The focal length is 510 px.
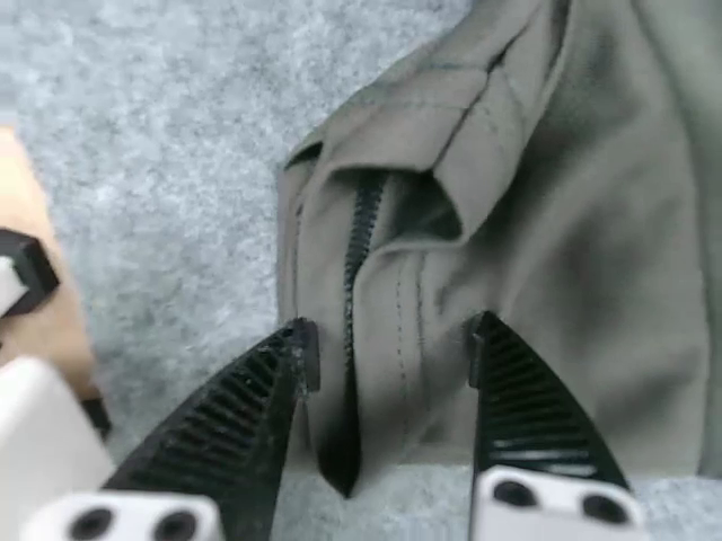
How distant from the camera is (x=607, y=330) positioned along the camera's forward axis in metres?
0.12

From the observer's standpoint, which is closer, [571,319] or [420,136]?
[420,136]

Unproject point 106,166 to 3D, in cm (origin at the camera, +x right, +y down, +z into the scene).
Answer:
(-5.3, -2.1, 10.9)

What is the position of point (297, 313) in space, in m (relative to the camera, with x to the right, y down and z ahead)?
(-0.013, 0.011, 0.117)

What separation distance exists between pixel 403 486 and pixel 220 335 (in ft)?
0.24

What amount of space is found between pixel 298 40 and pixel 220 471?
80 millimetres

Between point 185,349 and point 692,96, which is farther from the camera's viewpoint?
point 185,349

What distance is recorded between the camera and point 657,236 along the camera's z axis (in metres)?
0.11

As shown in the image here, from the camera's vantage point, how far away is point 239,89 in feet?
0.34

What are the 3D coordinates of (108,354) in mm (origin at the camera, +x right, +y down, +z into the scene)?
(-62, 22, 129)

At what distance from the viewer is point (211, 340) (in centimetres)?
12.8

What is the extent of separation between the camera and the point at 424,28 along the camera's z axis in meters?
0.10

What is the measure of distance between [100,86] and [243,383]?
6.6 cm

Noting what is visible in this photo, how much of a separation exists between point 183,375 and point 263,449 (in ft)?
0.16

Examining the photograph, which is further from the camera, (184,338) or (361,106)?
(184,338)

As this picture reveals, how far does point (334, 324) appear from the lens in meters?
0.12

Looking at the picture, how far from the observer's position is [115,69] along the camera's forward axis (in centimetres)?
10.2

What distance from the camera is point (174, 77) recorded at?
4.03 inches

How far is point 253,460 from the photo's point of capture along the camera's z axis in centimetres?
8.7

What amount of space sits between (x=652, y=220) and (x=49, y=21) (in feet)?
0.42

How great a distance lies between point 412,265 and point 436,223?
13 millimetres
